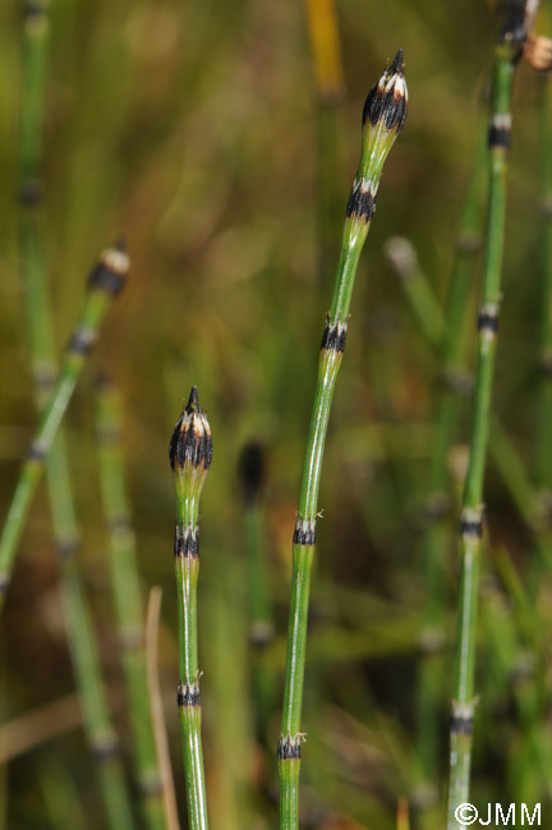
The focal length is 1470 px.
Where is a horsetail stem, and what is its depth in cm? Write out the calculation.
Pixel: (479, 411)
Edges: (454, 826), (518, 9)
Span in the image = sqrt((518 - 454)^2 + (826 - 9)^2) = 820 px
Real span: about 9.1 cm
Depth = focal length * real span / span in the image = 1470 * 9.1 / 820 = 16.3 cm
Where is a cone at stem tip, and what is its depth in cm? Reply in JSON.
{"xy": [191, 437], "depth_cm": 14.1}
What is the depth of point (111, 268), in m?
0.18
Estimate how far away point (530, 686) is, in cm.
19.4
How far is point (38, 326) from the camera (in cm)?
20.8
